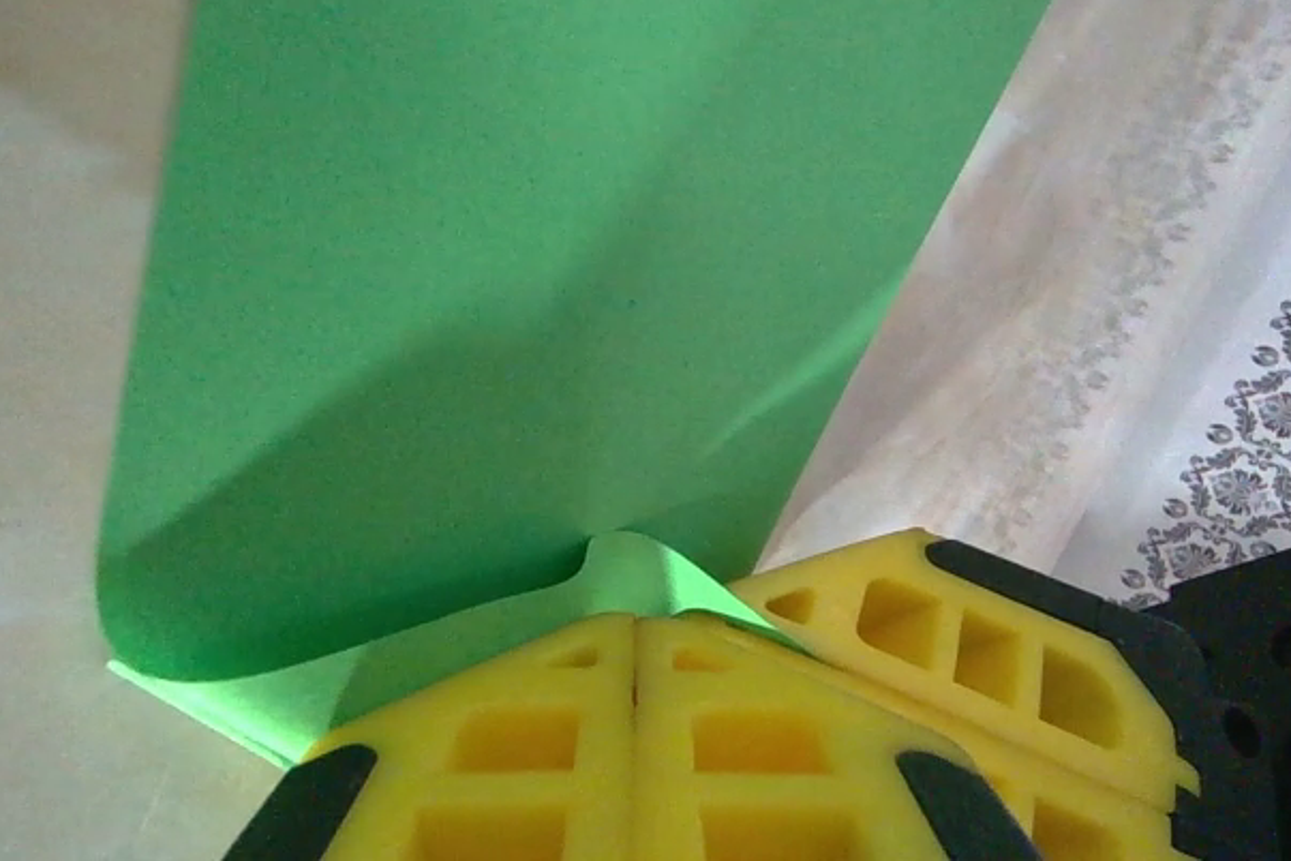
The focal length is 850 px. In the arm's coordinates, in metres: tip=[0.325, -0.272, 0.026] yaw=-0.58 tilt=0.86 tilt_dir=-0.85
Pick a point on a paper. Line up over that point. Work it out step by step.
Paper: at (600, 198)
Where the gripper would land: (561, 601)
Error right in the image ~ 0.009 m
Error up in the image ~ 0.050 m
Image right, in the arm's axes = (cos(yaw), sin(yaw)) = (cos(-0.58), sin(-0.58)) = (0.836, -0.548)
Image up, in the arm's axes = (-sin(yaw), cos(yaw)) = (0.548, 0.836)
Move = error right * image right + error up * image up = 0.009 * (0.836, -0.548) + 0.050 * (0.548, 0.836) = (0.035, 0.037) m
New position = tip + move = (0.325, -0.272) + (0.035, 0.037) = (0.360, -0.235) m
Length of the move = sqrt(0.035**2 + 0.037**2) = 0.051 m
Lined up to begin with (within 0.02 m)? 0.051 >= 0.02, so no
